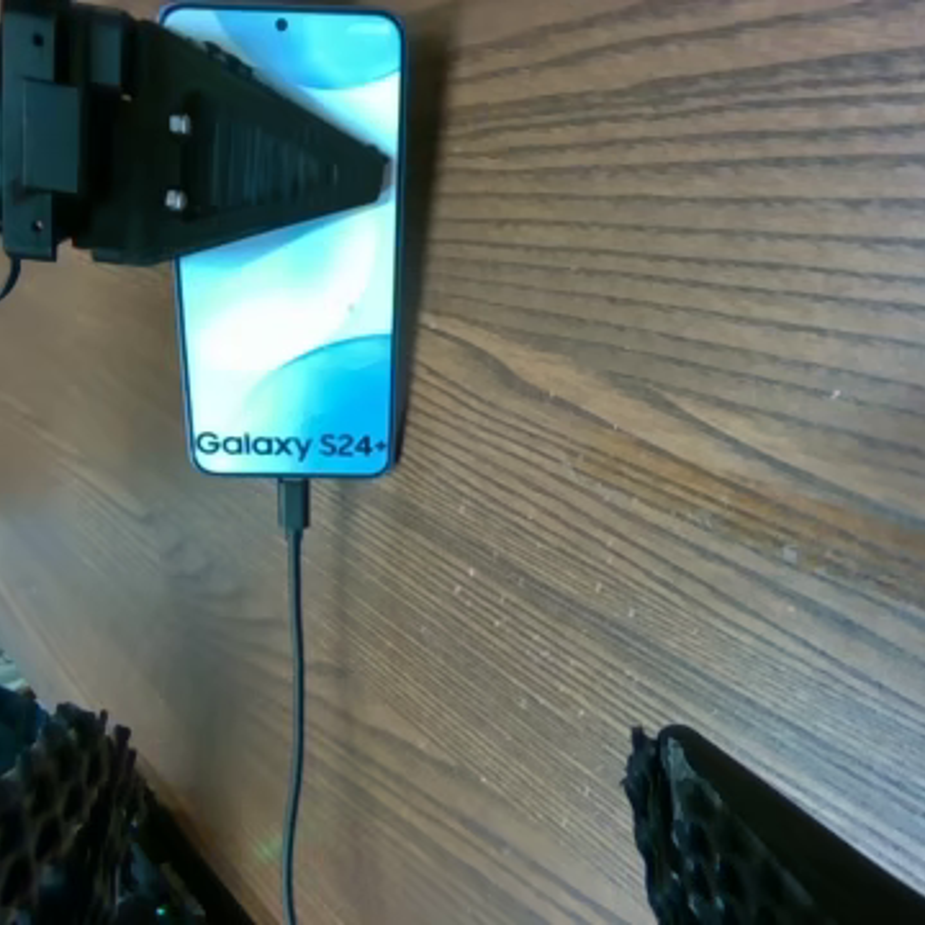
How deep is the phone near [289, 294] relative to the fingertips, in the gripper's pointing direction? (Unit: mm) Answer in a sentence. Projected onto the approach axis, the distance from the fingertips to the phone near [289, 294] comes to 202 mm.
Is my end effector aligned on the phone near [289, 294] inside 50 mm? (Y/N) Y
